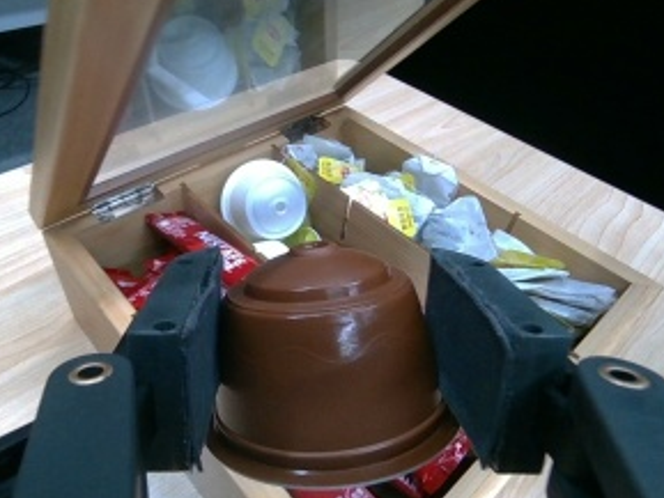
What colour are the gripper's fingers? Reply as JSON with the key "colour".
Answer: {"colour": "black"}
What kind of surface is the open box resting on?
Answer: A wooden-looking tabletop
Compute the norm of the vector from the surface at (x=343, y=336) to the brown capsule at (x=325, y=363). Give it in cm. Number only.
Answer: 0.5
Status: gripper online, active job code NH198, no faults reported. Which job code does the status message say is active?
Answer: NH198
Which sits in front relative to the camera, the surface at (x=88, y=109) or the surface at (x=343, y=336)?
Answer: surface at (x=343, y=336)
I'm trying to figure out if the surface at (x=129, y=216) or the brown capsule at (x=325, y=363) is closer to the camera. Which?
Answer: brown capsule at (x=325, y=363)
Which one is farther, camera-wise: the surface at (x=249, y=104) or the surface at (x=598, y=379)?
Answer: surface at (x=249, y=104)
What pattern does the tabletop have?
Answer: Light wood grain
